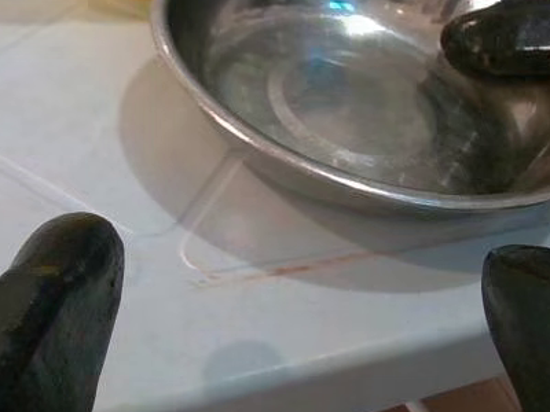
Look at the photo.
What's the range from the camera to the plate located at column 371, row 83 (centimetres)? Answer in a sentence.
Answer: Along the camera's viewing axis, the plate located at column 371, row 83 is 24.3 centimetres out.
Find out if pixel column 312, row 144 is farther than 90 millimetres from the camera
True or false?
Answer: true
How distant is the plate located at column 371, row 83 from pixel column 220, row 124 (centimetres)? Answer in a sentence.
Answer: The distance from pixel column 220, row 124 to the plate located at column 371, row 83 is 10.8 centimetres.
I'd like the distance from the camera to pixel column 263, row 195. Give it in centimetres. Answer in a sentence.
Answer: From the lens, pixel column 263, row 195 is about 18.3 centimetres away.
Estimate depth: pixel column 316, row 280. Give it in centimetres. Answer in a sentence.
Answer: Measured from the camera, pixel column 316, row 280 is 16.2 centimetres away.
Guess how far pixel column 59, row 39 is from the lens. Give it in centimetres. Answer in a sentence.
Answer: Seen from the camera, pixel column 59, row 39 lies at a depth of 22.7 centimetres.
